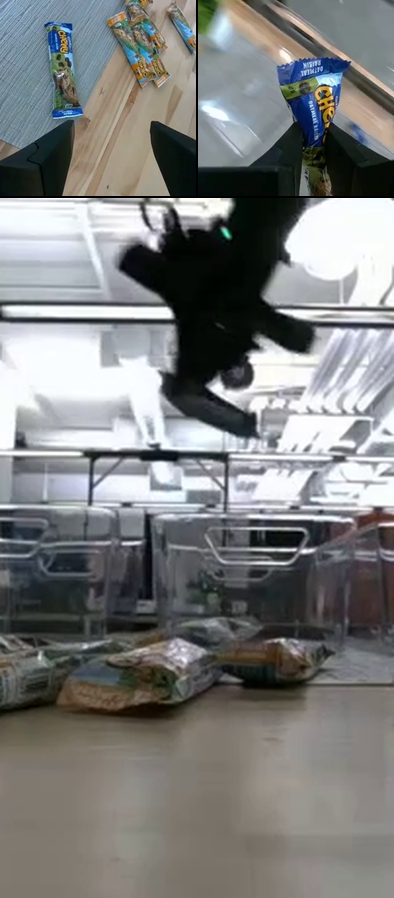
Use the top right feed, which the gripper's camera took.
In camera coordinates, the blue-wrapped granola bar near <311, 103> has a depth of nine centimetres.
The straight-line distance between the spot at <257, 96> and the blue-wrapped granola bar near <311, 103> is twenty-nine centimetres.
Relative to the camera, the spot at <344, 94> sits at a depth of thirty-six centimetres.
From the viewpoint, the spot at <358, 40> is farther than the spot at <309, 128> by approximately one hundred thirty-three centimetres.
